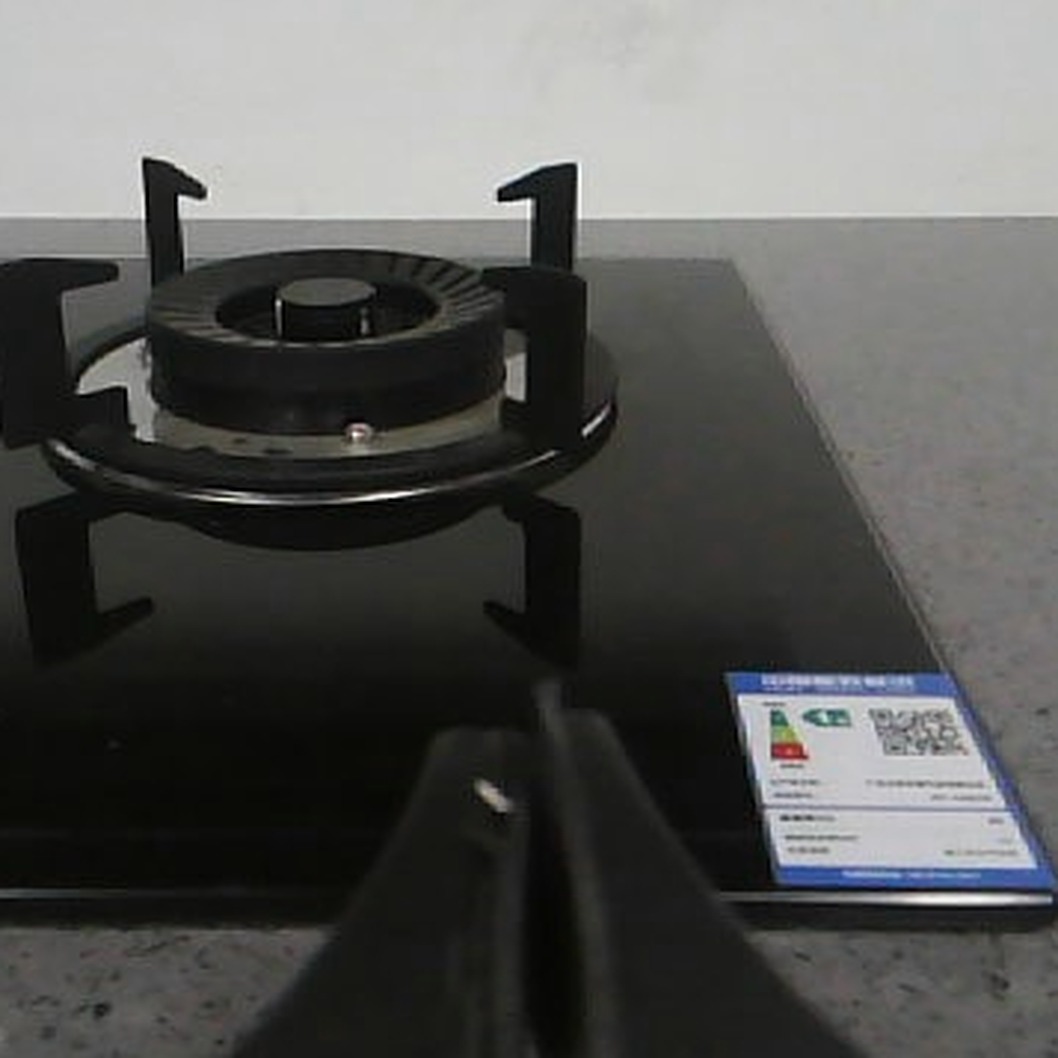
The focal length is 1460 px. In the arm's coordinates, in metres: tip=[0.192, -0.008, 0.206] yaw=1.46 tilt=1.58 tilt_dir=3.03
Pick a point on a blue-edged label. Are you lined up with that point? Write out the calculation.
Blue-edged label: pixel (884, 783)
Going straight down, the gripper lands: below the image
Offset right in the image ≈ 0.063 m
Offset up in the image ≈ 0.129 m
Image right, in the arm's axes = (cos(yaw), sin(yaw)) = (cos(1.46), sin(1.46)) = (0.111, 0.994)
Image up, in the arm's axes = (-sin(yaw), cos(yaw)) = (-0.994, 0.111)
Move = offset right × image right + offset up × image up = 0.063 × (0.111, 0.994) + 0.129 × (-0.994, 0.111) = (-0.121, 0.077) m
Goal = tip + move = (0.192, -0.008) + (-0.121, 0.077) = (0.071, 0.069) m
Length of the move = √((-0.121)² + 0.077²) = 0.143 m
Lined up (within 0.02 m)? 0.143 ≥ 0.02, so no
